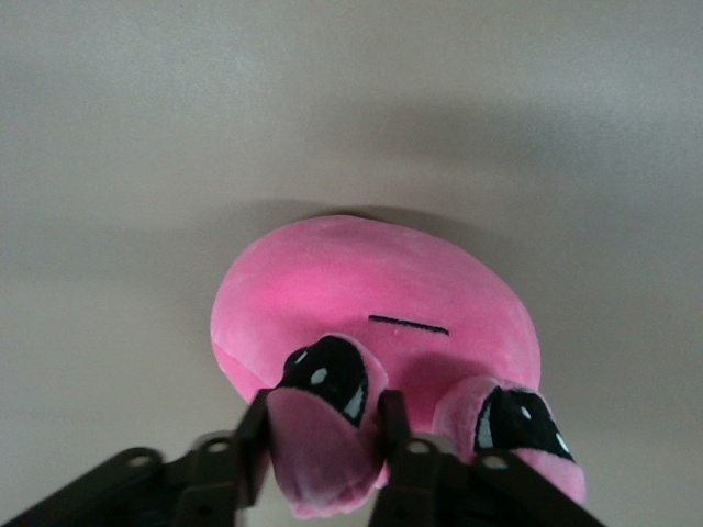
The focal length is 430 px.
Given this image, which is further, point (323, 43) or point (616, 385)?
point (616, 385)

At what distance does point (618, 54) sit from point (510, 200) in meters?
0.103

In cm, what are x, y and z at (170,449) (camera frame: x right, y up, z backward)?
(-15.8, -15.6, -36.3)

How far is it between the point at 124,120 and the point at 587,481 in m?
0.472

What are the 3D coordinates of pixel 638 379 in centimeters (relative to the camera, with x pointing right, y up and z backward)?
(23.0, -9.0, -34.2)

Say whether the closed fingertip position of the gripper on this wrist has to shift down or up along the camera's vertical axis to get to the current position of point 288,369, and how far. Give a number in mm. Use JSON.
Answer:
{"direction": "up", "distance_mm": 27}

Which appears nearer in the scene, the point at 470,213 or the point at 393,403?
the point at 393,403

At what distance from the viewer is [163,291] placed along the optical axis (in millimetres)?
306

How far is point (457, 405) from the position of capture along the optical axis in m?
0.155

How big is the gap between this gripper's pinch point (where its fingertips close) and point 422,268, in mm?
78

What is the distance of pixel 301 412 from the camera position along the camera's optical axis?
12.9cm

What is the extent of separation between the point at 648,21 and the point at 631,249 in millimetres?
143

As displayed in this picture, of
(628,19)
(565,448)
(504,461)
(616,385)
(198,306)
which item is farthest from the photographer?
(616,385)

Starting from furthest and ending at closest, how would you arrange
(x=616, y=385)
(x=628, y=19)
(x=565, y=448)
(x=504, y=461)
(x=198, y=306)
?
(x=616, y=385) > (x=198, y=306) > (x=628, y=19) > (x=565, y=448) > (x=504, y=461)

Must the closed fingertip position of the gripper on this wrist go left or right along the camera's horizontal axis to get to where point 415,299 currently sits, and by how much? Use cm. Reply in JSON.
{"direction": "right", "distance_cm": 3.6}

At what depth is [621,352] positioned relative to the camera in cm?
33.2

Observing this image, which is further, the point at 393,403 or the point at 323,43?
the point at 323,43

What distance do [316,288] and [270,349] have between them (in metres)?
0.034

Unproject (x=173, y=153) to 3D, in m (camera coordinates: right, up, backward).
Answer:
(-0.116, 0.073, -0.269)

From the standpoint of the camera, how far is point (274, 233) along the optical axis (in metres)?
0.241

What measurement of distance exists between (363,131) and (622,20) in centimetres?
16.2

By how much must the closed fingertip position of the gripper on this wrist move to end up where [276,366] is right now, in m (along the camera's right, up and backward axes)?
(-0.024, 0.020, -0.021)

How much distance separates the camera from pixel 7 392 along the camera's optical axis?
1.109 feet

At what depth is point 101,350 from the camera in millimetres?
324

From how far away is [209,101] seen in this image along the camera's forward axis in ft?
0.846

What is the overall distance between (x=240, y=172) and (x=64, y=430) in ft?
0.894

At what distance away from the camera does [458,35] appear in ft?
0.809
